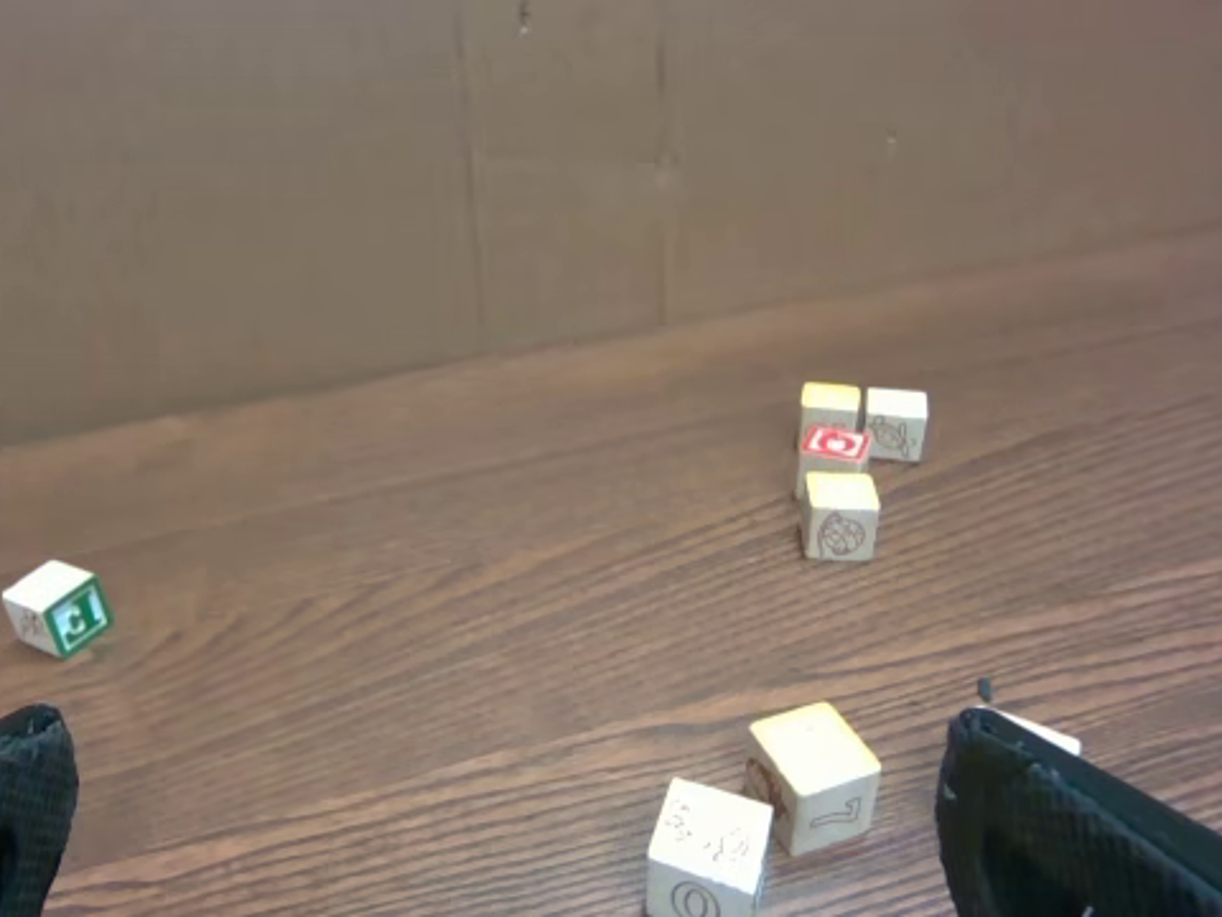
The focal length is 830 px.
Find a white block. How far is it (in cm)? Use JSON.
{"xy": [709, 841], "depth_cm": 23.5}
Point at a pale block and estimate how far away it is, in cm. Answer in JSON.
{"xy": [810, 767], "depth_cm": 25.4}
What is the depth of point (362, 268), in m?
0.590
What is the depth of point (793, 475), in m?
0.455
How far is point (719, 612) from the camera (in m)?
0.363
